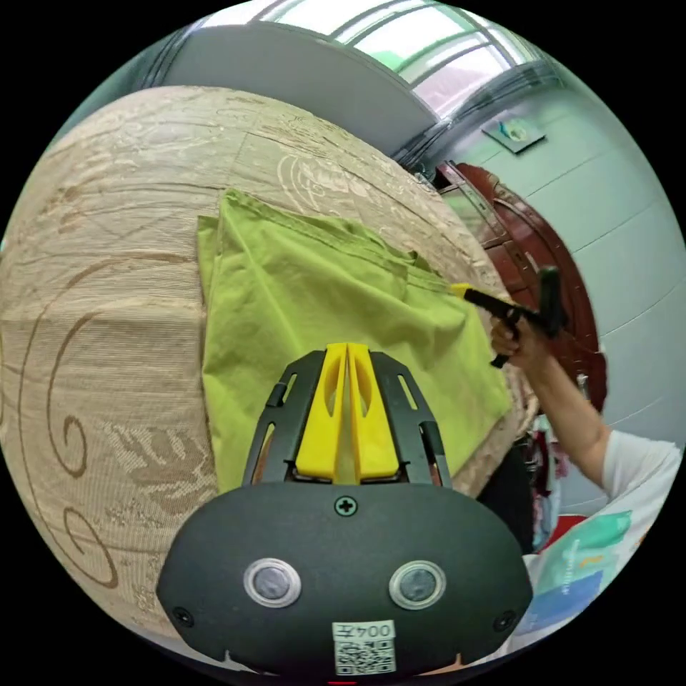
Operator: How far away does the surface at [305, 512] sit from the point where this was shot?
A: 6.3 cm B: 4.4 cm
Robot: B
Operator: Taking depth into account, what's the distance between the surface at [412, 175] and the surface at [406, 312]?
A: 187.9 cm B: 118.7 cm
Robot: A
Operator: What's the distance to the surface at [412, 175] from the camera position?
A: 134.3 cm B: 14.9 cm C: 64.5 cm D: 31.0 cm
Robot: A
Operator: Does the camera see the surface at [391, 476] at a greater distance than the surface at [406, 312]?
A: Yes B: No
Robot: B
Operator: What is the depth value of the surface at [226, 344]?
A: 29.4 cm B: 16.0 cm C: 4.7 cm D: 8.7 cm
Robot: B
